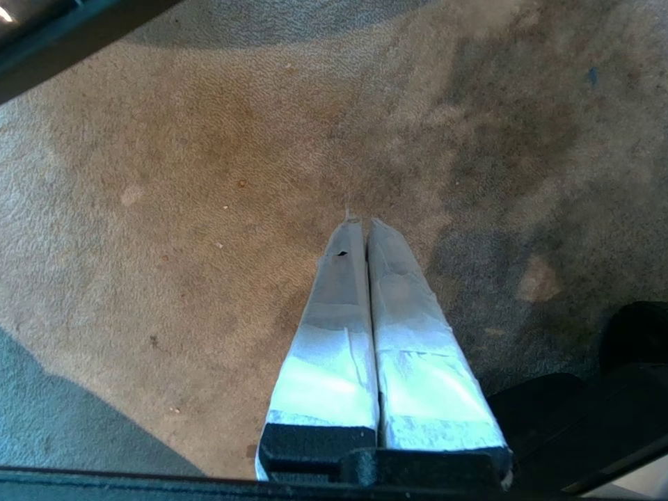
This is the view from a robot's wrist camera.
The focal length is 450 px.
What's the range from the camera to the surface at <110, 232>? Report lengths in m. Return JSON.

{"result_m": 0.480}

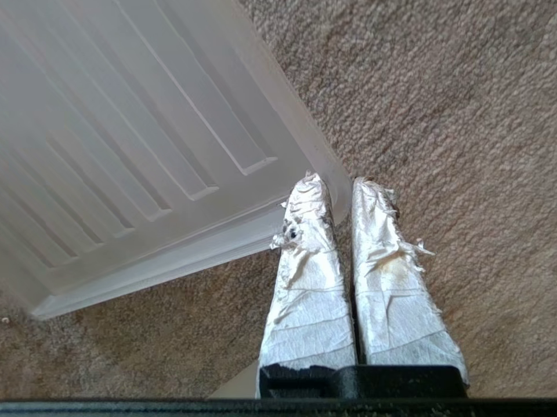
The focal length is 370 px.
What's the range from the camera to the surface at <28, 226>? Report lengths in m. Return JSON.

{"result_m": 0.252}

